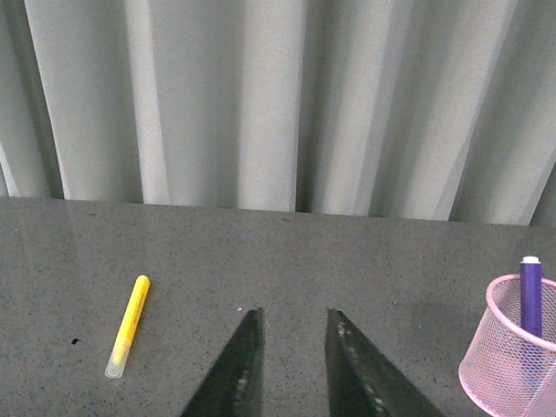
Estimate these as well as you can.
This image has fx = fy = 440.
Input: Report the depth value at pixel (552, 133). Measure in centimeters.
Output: It's about 61.8 cm away.
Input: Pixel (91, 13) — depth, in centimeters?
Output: Roughly 55.3 cm.
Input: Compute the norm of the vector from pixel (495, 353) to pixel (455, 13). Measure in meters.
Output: My estimate is 0.408 m.
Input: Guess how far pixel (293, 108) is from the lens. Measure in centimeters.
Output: It's roughly 60.3 cm from the lens.
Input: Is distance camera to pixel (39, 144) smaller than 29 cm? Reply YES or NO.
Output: NO
